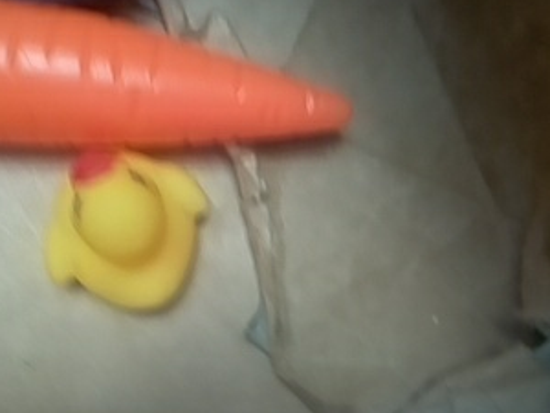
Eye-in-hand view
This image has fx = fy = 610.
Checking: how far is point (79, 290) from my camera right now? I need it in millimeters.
about 126 mm
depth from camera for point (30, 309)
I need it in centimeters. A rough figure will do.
about 12 cm
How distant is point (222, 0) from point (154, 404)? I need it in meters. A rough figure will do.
about 0.09 m
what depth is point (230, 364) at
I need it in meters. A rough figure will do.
about 0.13 m
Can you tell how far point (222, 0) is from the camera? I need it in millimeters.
about 137 mm
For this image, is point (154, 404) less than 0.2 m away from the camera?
yes
